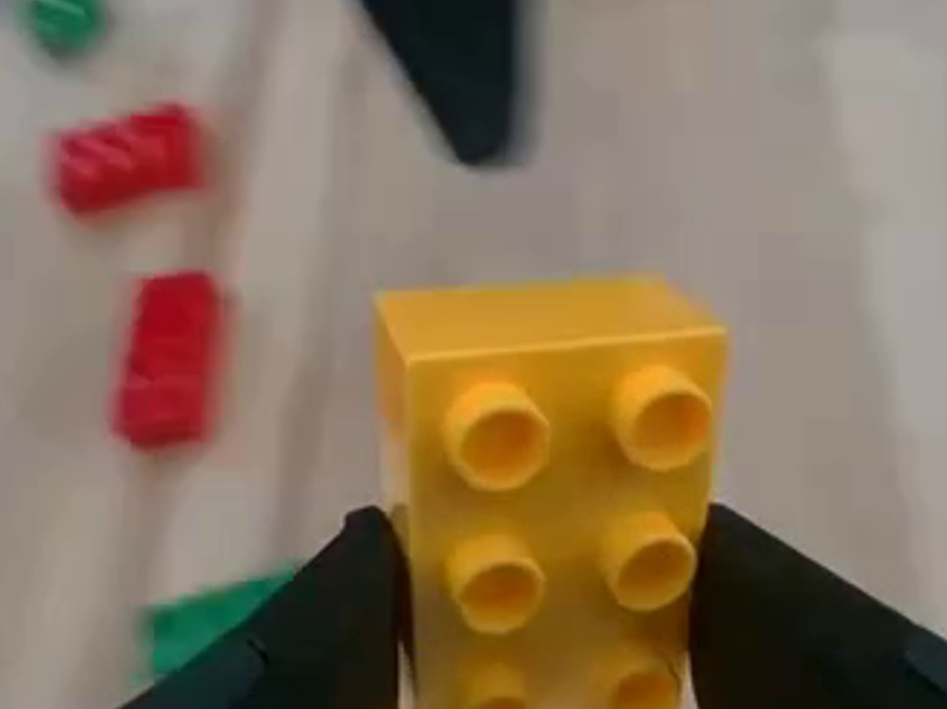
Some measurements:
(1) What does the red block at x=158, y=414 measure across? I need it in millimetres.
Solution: 34
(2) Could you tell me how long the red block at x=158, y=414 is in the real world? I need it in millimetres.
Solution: 63
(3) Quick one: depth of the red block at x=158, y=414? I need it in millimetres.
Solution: 320
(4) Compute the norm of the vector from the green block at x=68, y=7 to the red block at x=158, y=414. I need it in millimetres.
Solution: 253
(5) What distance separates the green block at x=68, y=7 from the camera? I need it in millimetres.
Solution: 456
